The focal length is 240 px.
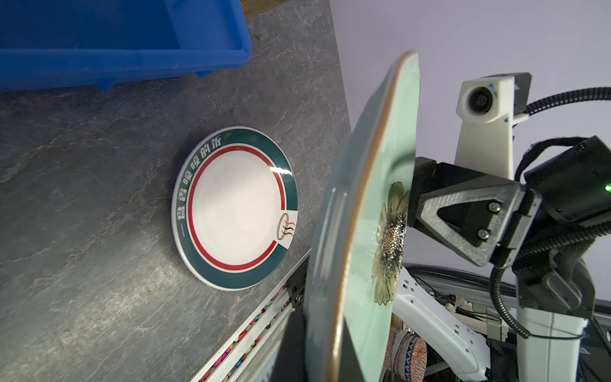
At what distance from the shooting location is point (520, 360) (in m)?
0.334

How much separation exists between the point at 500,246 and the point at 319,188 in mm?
341

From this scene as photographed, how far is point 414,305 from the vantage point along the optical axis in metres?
0.385

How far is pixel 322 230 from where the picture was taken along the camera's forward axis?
7.5cm

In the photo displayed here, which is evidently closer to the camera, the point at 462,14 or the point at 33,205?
the point at 33,205

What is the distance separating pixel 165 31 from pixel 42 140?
149 millimetres

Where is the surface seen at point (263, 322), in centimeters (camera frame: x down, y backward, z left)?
(19.1, -37.9, 6.6)

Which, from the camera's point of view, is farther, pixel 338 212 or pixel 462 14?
pixel 462 14

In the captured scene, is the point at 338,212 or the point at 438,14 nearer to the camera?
the point at 338,212

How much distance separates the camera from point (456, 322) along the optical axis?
400 millimetres

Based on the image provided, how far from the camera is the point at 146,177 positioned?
0.250m

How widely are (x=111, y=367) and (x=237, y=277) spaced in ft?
0.443

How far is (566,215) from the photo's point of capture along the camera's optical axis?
0.664 ft

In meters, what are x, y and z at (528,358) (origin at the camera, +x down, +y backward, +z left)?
(0.211, -0.319, -0.301)

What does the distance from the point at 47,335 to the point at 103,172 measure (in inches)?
5.03

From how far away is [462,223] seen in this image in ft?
0.603

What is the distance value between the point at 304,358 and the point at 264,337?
0.358 m

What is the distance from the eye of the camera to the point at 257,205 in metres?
0.353

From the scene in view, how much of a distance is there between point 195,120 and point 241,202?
11.1 centimetres

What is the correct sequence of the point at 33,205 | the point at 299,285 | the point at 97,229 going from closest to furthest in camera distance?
the point at 33,205 → the point at 97,229 → the point at 299,285

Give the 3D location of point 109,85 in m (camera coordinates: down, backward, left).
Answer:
(-0.084, -0.207, 0.167)

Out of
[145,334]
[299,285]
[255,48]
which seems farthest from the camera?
[299,285]

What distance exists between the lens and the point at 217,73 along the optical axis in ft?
1.019
